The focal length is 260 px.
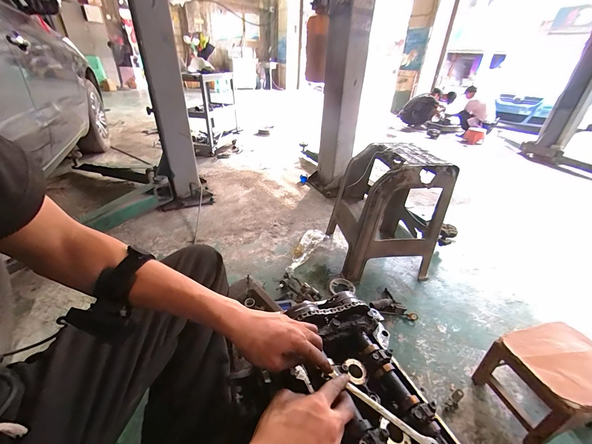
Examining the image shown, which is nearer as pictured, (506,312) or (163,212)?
(506,312)

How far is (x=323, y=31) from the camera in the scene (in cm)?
161.6

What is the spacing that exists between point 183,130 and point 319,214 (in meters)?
1.06

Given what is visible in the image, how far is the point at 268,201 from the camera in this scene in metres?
1.98

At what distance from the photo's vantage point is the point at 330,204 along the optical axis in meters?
2.03

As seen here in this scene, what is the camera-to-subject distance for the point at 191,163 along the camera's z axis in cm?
195.5

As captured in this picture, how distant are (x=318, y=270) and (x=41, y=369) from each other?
45.99 inches

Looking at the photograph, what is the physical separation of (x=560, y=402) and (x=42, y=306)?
1.82 m

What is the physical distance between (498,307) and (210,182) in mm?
2145

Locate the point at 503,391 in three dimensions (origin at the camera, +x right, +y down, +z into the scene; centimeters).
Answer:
(69.3, 56.5, 87.8)

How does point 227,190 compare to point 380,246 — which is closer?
point 380,246

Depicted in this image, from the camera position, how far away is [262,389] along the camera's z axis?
432 millimetres

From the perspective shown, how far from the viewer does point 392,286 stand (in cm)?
133.8

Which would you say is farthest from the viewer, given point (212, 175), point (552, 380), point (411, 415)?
point (212, 175)

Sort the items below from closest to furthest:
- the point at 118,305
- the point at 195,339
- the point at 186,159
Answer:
1. the point at 118,305
2. the point at 195,339
3. the point at 186,159

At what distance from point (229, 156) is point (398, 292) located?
7.003 ft

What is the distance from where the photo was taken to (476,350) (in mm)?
1065

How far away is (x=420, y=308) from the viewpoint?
1.22 m

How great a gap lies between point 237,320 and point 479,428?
100.6 cm

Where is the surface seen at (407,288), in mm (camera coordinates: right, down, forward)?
(567, 336, 1333)

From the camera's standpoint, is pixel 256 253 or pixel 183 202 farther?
pixel 183 202

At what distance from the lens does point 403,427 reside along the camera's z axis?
32.4cm

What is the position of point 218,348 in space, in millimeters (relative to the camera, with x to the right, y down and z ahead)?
(-153, 249, 520)
